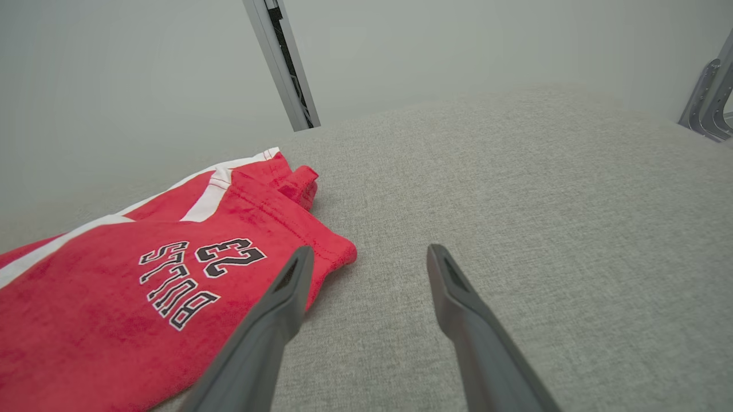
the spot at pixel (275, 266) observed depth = 6.2 in.
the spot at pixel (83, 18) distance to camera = 18.5 in.
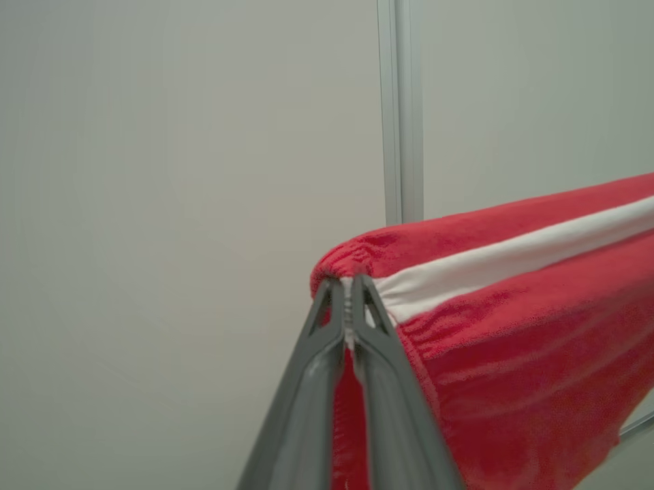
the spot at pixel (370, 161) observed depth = 16.2 in.
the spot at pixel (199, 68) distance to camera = 13.1 in.
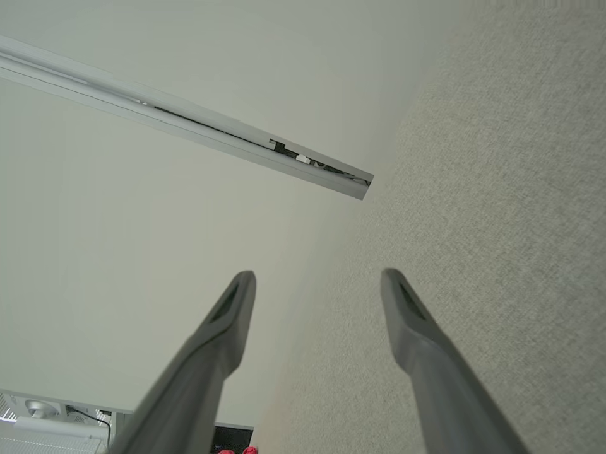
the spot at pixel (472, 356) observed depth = 6.7 in.
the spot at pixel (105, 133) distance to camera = 24.2 in.
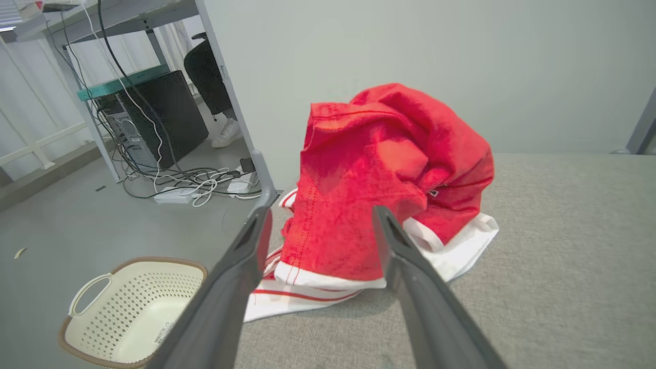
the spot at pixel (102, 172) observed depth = 62.5 in.
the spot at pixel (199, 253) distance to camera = 32.8 in.
